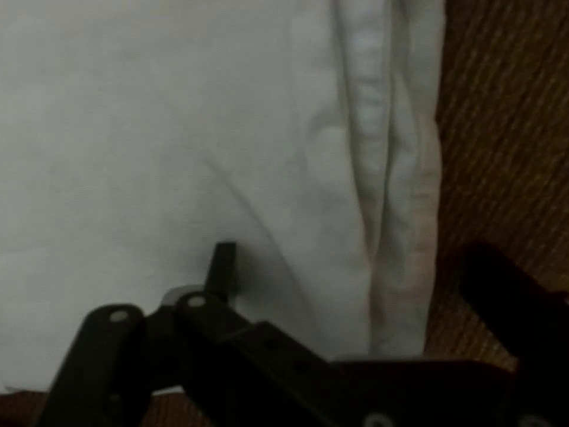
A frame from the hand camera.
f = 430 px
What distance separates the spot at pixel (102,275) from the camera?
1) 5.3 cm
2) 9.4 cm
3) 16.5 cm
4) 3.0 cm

3

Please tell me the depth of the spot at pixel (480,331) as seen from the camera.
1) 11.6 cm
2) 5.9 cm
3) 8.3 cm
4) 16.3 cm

4

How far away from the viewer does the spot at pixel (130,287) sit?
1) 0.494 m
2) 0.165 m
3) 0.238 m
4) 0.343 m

2

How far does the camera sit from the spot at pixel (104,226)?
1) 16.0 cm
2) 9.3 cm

1

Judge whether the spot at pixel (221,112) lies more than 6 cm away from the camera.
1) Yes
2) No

1

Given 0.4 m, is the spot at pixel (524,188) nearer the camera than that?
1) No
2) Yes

2

